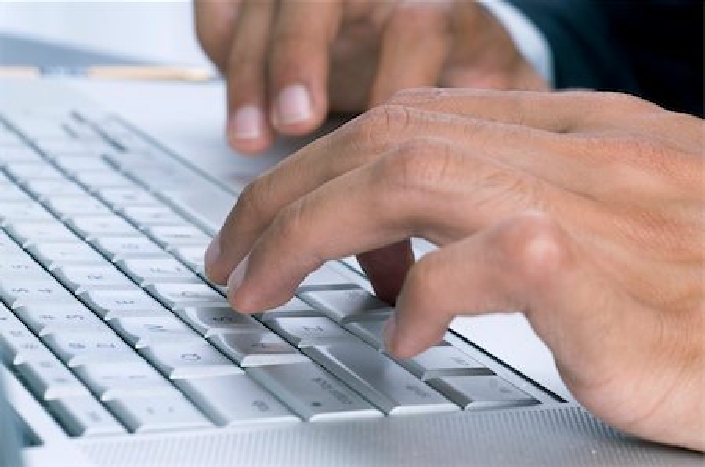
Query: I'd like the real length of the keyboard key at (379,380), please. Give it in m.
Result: 0.037m
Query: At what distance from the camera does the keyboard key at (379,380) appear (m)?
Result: 0.492m
